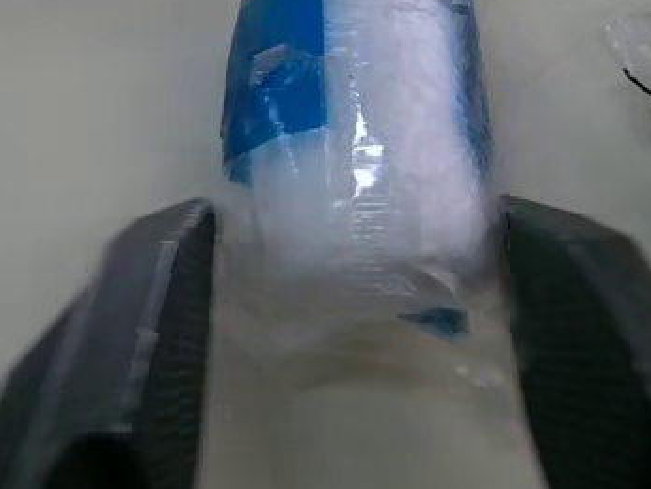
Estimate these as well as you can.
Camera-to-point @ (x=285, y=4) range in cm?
10.3
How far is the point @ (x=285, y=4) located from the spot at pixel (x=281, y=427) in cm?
5.8
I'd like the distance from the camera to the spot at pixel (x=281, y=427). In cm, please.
9.4
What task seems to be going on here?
A gripper seems to be picking up or placing a plastic-wrapped item.
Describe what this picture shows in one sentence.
A blurry close-up shows a clear plastic package with blue and white areas between two dark gripper fingers, above a pale surface.
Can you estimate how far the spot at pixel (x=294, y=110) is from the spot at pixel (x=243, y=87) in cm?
1.4
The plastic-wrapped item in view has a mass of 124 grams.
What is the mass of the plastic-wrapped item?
The plastic-wrapped item has a mass of 124 grams.
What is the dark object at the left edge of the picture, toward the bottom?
A gripper finger
